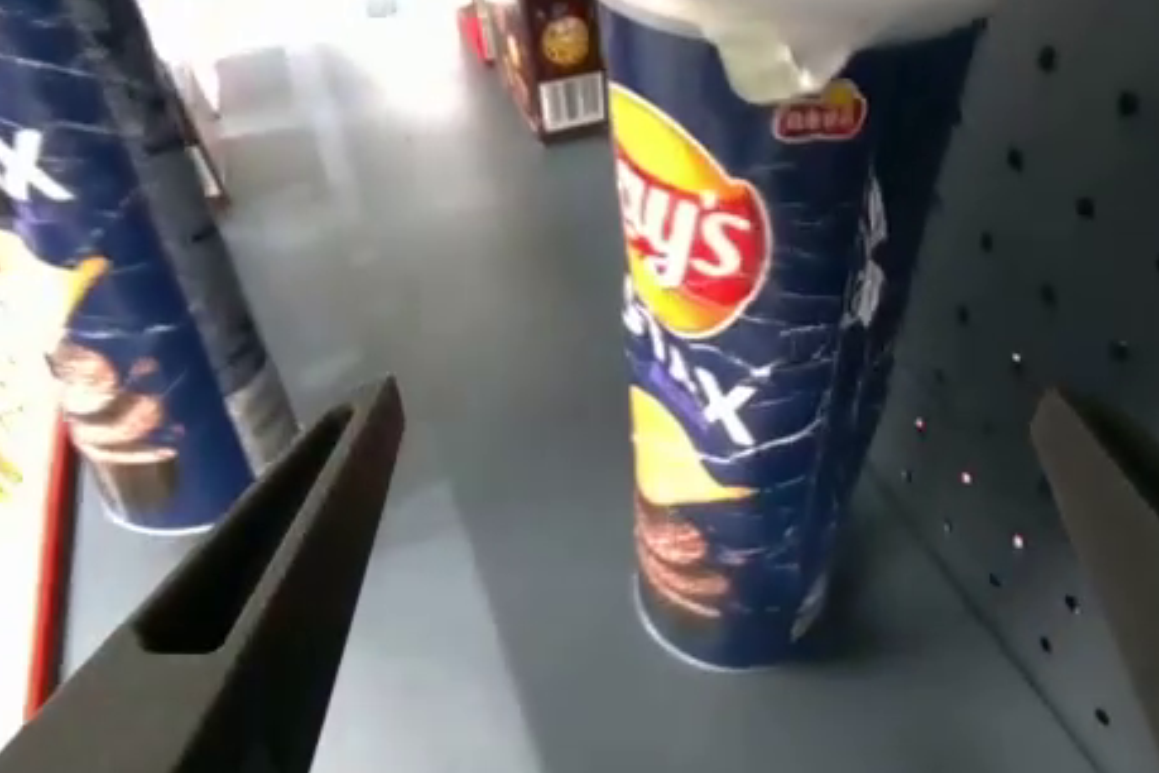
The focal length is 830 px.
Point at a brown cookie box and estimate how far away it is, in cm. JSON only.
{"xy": [549, 87], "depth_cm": 45.6}
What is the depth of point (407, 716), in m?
0.269
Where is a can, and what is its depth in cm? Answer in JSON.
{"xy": [21, 54], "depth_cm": 19.1}
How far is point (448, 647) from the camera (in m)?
0.284
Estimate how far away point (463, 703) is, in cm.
27.1
